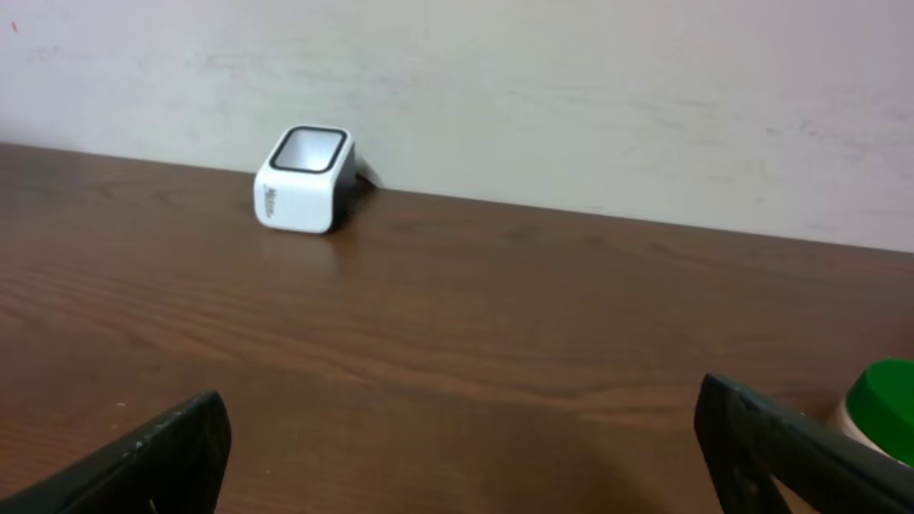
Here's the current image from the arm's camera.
Relative to the jaws, the side-to-side position of the small white scanner is 0.16 metres to the left.
Depth-wise, along the approach, the small white scanner lies in front of the fingers by 0.40 metres.
